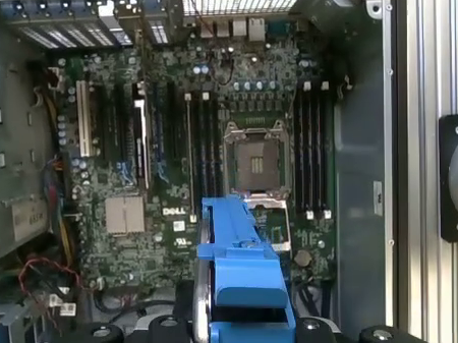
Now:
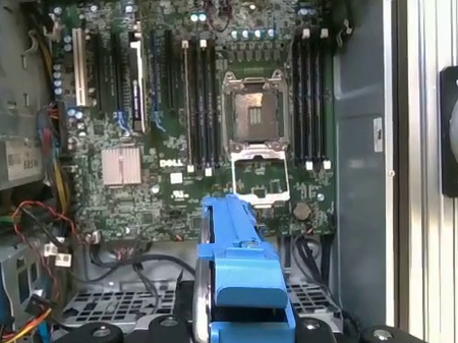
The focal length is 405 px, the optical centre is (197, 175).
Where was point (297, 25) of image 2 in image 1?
[298, 77]
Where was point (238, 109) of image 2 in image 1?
[240, 159]
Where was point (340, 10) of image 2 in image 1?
[341, 64]
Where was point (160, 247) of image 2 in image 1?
[163, 293]
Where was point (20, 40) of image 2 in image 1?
[26, 97]
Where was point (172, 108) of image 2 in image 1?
[175, 158]
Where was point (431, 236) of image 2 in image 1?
[430, 278]
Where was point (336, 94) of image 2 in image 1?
[336, 144]
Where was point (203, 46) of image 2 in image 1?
[205, 98]
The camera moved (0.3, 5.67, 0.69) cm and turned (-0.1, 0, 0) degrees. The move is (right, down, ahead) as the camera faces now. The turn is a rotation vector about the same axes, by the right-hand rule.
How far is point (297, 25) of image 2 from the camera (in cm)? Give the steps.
Match in image 1: (298, 77)
Lens distortion: small
Without the rotation = (298, 77) rotated by (0.1, 0, 0) degrees = (298, 76)
Shift in y = 76 − 25 = 51 px
Pixels from centre = 76 − 175 = -99 px
Depth = (focal length × move down − pixels from centre × move ahead) ÷ shift = (405 × 5.67 − (-99) × 0.69) ÷ 51 = (2296.35 − (-68.31)) ÷ 51 = 2364.66 ÷ 51 = 46.4 cm
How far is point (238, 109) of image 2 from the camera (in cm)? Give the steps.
Match in image 1: (240, 159)
Lens distortion: small
Without the rotation = (240, 159) rotated by (0.1, 0, 0) degrees = (240, 158)
Shift in y = 158 − 109 = 49 px
Pixels from centre = 158 − 175 = -17 px
Depth = (focal length × move down − pixels from centre × move ahead) ÷ shift = (405 × 5.67 − (-17) × 0.69) ÷ 49 = (2296.35 − (-11.73)) ÷ 49 = 2308.08 ÷ 49 = 47.1 cm
